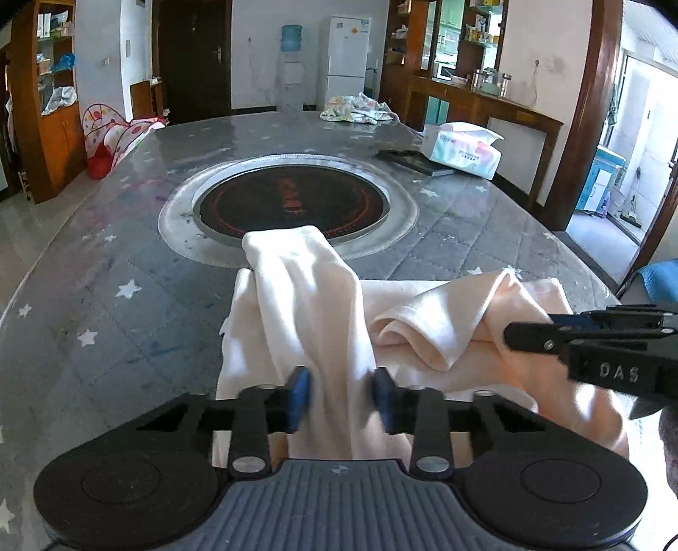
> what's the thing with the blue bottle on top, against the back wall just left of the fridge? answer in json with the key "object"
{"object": "water dispenser"}
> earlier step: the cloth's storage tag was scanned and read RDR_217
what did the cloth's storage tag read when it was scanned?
it read RDR_217
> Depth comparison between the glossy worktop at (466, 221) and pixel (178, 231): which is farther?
The glossy worktop at (466, 221).
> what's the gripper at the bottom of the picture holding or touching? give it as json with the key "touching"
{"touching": "pale cream cloth"}
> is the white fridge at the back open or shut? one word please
shut
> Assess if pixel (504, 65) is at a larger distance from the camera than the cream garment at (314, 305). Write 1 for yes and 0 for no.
1
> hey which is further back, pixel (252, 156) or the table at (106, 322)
Pixel (252, 156).
